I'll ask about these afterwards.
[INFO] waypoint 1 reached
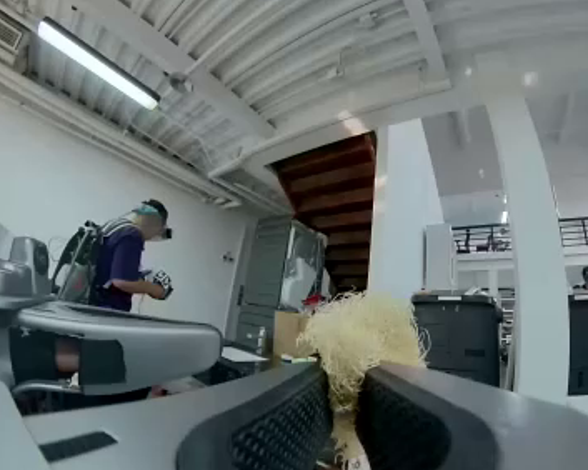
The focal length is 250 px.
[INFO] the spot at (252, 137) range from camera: 2.87 m
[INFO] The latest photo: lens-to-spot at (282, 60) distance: 1.88 m
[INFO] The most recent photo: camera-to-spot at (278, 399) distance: 0.07 m
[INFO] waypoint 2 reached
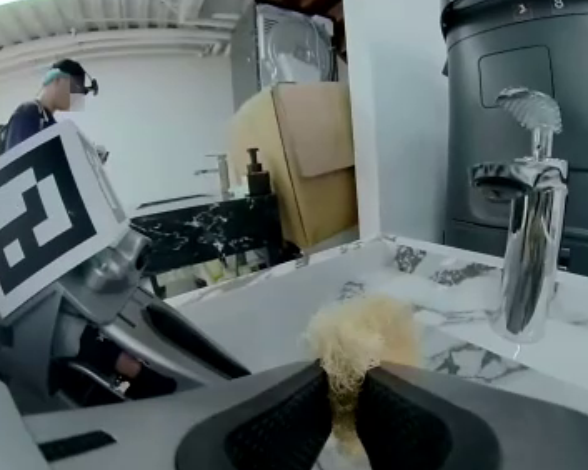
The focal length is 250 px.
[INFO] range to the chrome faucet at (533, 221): 0.13 m
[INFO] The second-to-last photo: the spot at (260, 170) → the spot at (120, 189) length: 1.93 m
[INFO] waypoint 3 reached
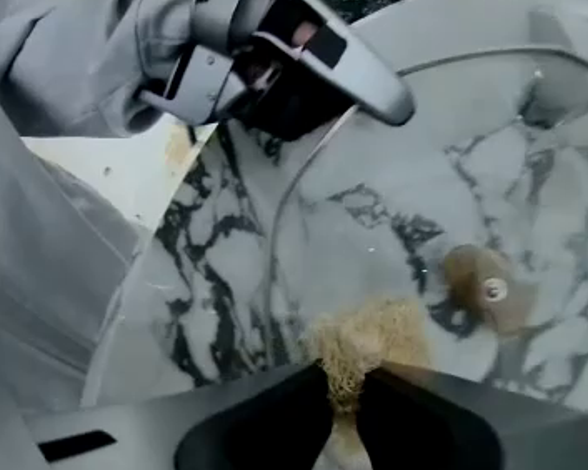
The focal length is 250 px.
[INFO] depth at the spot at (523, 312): 0.13 m
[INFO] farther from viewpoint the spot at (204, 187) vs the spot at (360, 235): the spot at (360, 235)
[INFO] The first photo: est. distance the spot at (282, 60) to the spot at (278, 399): 2.35 m
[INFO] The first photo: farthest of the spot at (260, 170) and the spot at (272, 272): the spot at (260, 170)
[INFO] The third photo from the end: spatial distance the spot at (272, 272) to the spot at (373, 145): 1.59 m
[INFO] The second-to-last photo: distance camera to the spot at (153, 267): 0.63 m
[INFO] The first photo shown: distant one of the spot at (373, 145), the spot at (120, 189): the spot at (120, 189)
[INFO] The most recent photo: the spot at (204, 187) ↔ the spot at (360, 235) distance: 0.16 m
